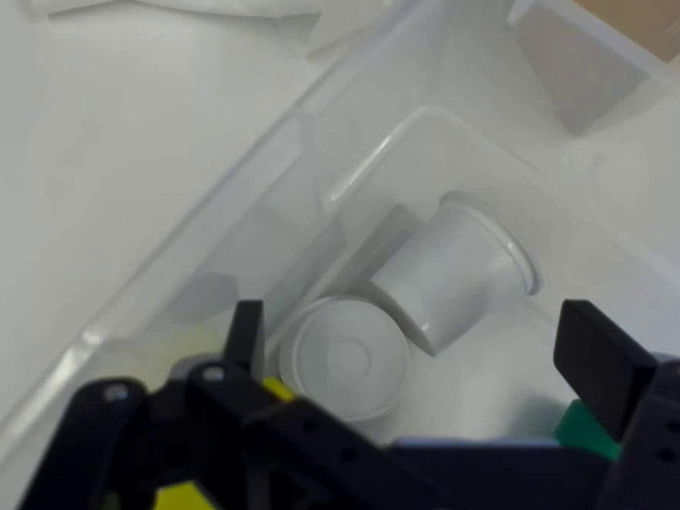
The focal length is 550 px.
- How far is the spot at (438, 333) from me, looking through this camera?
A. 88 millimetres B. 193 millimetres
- B
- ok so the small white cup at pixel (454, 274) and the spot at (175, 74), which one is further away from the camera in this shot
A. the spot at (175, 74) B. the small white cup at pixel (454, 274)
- A
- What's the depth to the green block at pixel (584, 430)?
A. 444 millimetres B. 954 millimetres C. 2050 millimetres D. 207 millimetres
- D
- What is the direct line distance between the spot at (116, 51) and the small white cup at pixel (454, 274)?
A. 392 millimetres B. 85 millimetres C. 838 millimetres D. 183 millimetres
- D
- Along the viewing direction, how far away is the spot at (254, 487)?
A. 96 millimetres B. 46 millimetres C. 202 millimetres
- A
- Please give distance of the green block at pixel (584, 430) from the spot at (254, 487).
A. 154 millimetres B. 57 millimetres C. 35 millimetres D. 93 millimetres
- A
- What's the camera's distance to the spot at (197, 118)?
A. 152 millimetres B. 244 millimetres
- B
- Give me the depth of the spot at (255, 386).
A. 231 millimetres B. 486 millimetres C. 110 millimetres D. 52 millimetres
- C
